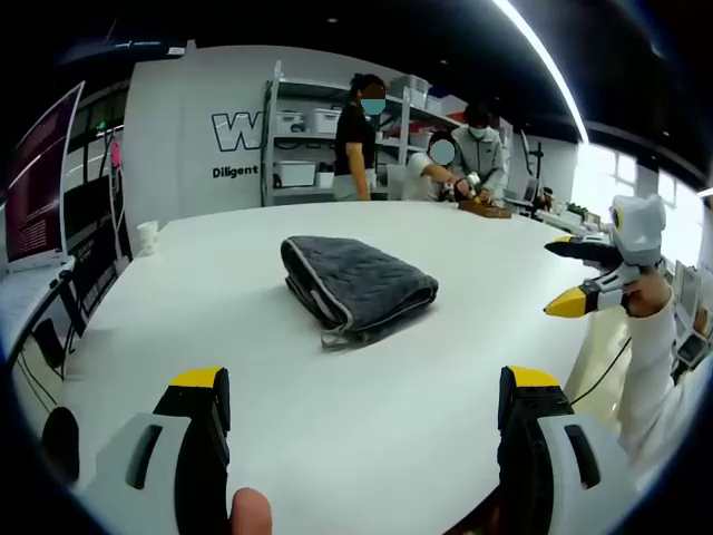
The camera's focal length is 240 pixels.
* **farther of the spot at (407, 337) and the spot at (350, 386):** spot at (407, 337)
* **Distance (the spot at (476, 414), the spot at (554, 217)) (millimetres):** 3355
* **the spot at (470, 357) z distance from camera (millimetres):** 257
* **camera depth of the spot at (554, 217) (millimetres):** 2311
* **closest between the spot at (476, 414) and the spot at (215, 331):** spot at (476, 414)
* **the spot at (412, 390) depth (millimetres):** 213
* **measured distance the spot at (407, 337) to the spot at (412, 390) (millimetres):** 88
